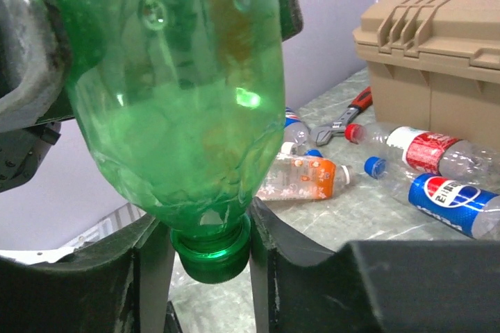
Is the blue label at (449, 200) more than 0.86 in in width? Yes.
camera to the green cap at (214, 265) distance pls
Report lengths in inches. 4 in.
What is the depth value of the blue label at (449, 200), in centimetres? 34 cm.
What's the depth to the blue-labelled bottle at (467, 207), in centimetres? 33 cm.
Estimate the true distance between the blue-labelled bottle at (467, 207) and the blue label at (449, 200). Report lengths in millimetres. 18 mm.
